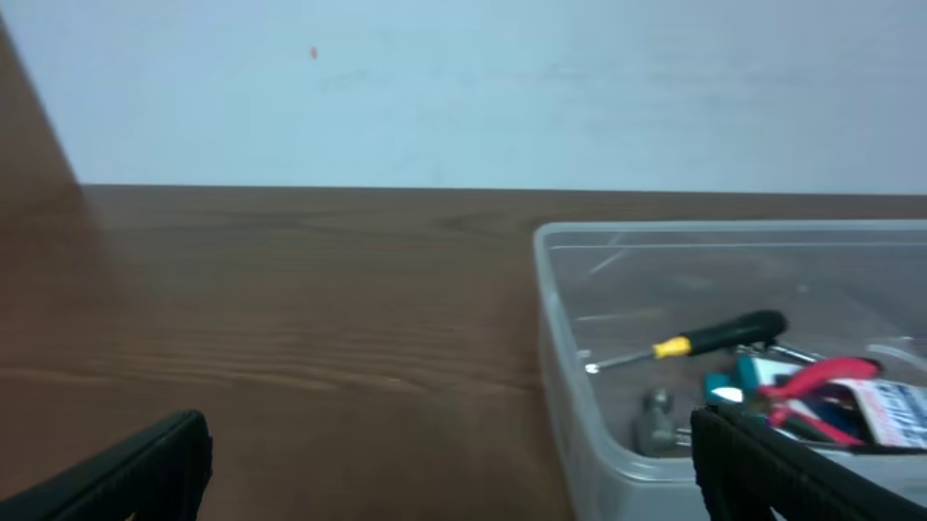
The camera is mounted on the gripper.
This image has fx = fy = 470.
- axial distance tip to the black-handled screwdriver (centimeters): 20.7
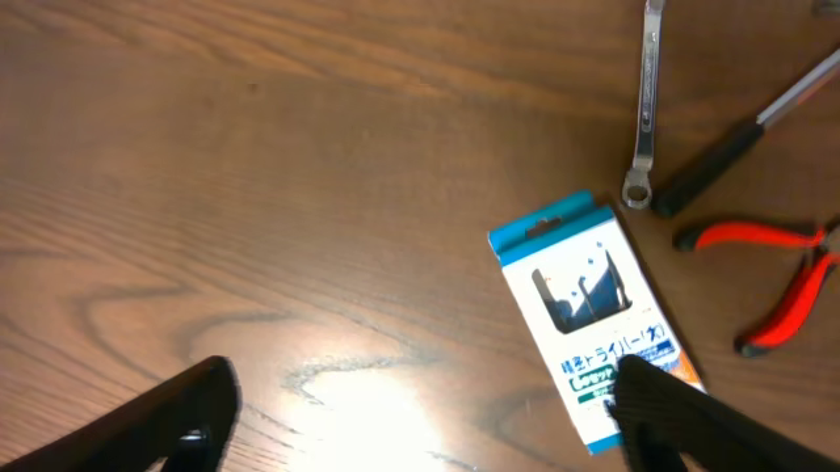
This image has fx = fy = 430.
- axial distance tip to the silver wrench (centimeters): 19.5
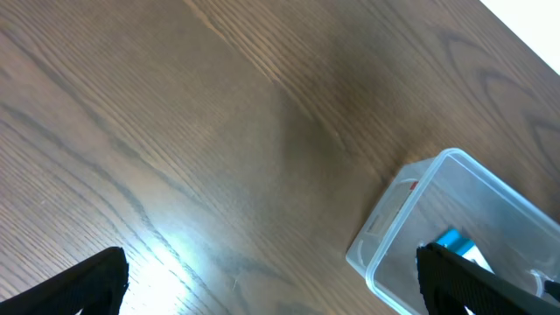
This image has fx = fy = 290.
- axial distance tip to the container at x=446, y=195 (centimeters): 27.8
